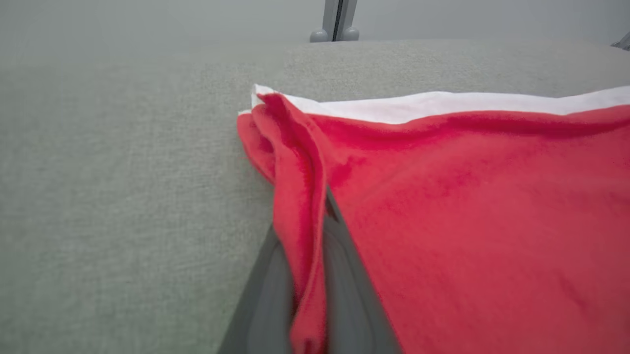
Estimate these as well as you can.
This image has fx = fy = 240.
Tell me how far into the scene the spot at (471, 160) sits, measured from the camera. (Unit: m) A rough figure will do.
approx. 0.15 m
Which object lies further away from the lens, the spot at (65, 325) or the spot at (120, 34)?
the spot at (120, 34)
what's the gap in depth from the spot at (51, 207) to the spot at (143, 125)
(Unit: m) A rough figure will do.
approx. 0.04 m
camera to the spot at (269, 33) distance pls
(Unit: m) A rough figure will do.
approx. 0.47 m
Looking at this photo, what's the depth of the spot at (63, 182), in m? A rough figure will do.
approx. 0.13 m
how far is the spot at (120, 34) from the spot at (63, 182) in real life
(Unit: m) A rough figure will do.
approx. 0.44 m
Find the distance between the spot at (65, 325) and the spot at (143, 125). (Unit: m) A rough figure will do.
approx. 0.12 m
